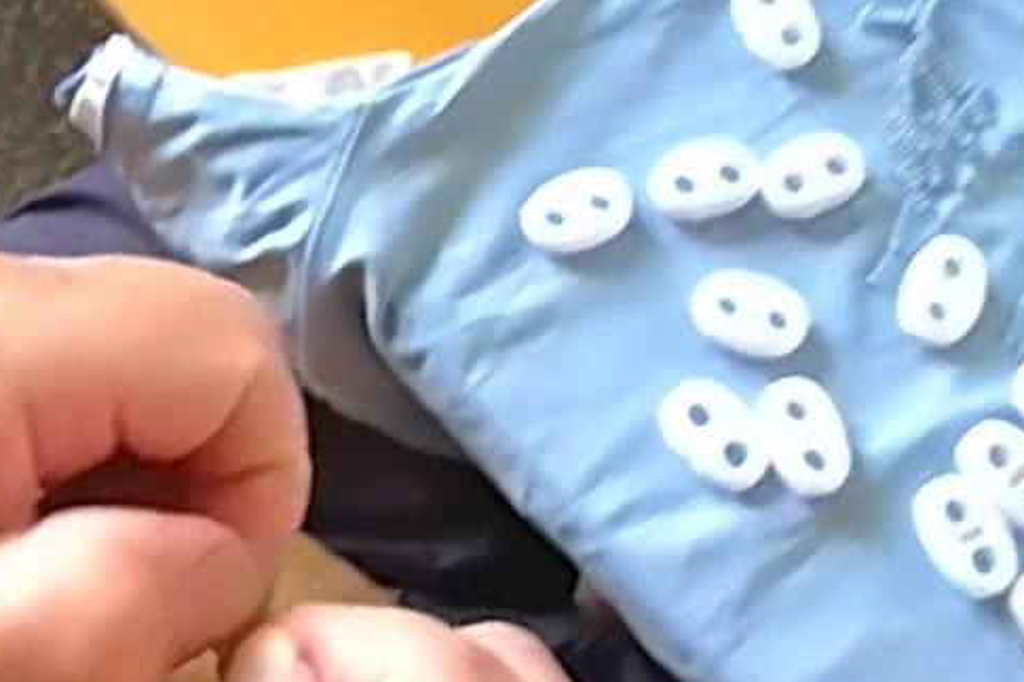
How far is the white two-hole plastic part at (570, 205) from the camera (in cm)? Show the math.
Opposite edges: (519, 210), (633, 210)
Physical span ~ 2.3 cm
Span in pixels = 633 - 519 = 114 px
Focal length ~ 1420 px
Depth = focal length * physical span / span in pixels = 1420 * 2.3 / 114 = 28.6 cm
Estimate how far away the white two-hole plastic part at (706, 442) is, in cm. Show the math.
Opposite edges: (672, 389), (762, 478)
Physical span ~ 2.5 cm
Span in pixels = sqrt((762 - 672)**2 + (478 - 389)**2) = 127 px
Depth = focal length * physical span / span in pixels = 1420 * 2.5 / 127 = 28.0 cm
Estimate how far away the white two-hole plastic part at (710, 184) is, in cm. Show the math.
Opposite edges: (646, 181), (759, 181)
Physical span ~ 2.4 cm
Span in pixels = 759 - 646 = 113 px
Depth = focal length * physical span / span in pixels = 1420 * 2.4 / 113 = 30.2 cm
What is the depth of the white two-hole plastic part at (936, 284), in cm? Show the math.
Opposite edges: (940, 235), (940, 348)
Physical span ~ 2.3 cm
Span in pixels = 348 - 235 = 113 px
Depth = focal length * physical span / span in pixels = 1420 * 2.3 / 113 = 28.9 cm
